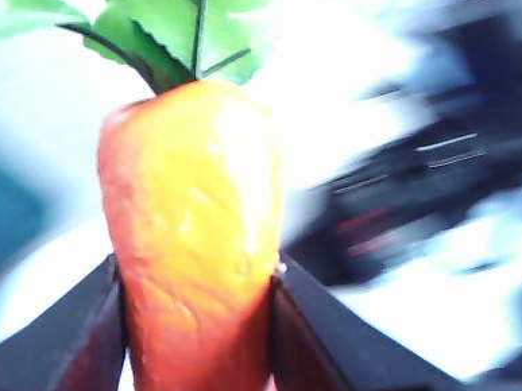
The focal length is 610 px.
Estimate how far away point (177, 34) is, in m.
0.109
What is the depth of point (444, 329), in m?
0.529
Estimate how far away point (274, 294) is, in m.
0.117
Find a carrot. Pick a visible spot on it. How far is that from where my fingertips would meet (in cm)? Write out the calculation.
Where the fingertips would meet: pixel (196, 268), depth ~ 13.3 cm
Carrot: pixel (188, 157), depth ~ 10.2 cm
Ahead = object depth - fingertip depth = 10.2 - 13.3 = -3.1 cm
Right of the fingertips ~ -0.1 cm
Down from the fingertips ~ -2.5 cm
Distance = sqrt(ahead**2 + right**2 + down**2) = sqrt((-3.1)**2 + (-0.1)**2 + (-2.5)**2) = 4.0 cm
